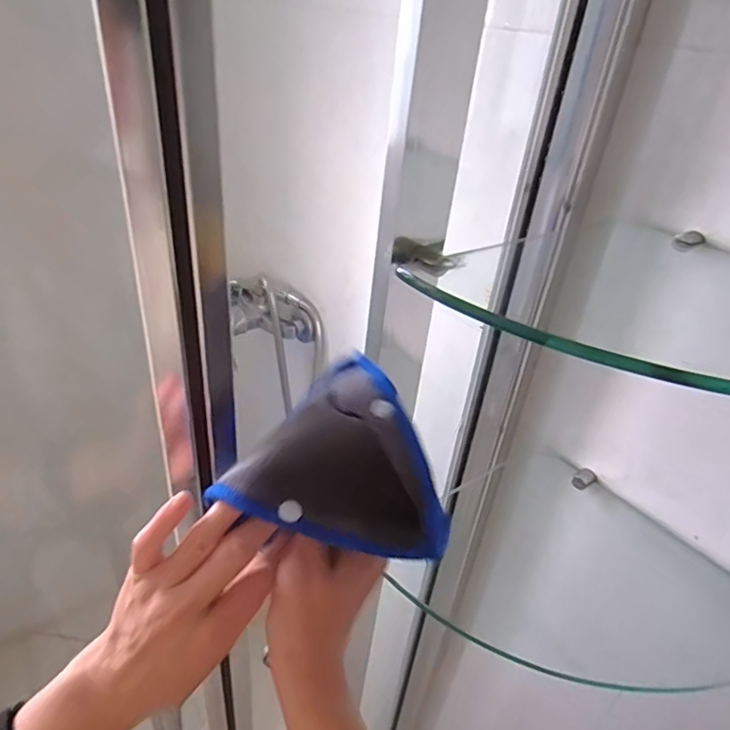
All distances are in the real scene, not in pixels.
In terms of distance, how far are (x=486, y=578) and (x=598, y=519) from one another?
23.1 cm

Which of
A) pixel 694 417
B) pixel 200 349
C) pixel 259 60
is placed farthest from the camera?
pixel 259 60

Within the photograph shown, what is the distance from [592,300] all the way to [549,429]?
0.154m

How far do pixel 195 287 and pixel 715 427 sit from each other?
0.432m

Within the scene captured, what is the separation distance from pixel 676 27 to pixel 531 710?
30.19 inches

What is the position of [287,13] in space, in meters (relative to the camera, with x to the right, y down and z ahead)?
(-0.113, -0.513, 0.807)

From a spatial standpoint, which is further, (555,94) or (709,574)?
(709,574)

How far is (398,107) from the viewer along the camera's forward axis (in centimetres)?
29.7

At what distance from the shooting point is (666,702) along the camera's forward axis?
0.577 metres

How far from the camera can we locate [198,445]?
1.147ft

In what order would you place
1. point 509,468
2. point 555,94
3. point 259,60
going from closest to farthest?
point 555,94 < point 509,468 < point 259,60

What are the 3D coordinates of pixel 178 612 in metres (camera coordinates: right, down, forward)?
(-0.099, 0.132, 0.288)

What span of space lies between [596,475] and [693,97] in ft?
1.120

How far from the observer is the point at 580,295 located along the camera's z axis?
1.693 ft

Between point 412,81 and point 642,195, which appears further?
point 642,195

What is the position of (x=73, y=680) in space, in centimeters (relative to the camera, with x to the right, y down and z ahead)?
(-16.4, 17.7, 30.2)

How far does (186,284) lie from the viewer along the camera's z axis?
297 mm

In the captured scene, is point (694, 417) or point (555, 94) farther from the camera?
point (694, 417)

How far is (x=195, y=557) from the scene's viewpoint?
0.294 meters

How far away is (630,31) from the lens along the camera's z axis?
1.414 feet

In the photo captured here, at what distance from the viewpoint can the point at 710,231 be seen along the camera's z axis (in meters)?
0.426

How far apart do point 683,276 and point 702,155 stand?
9.0 cm

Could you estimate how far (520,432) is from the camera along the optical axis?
62.2cm
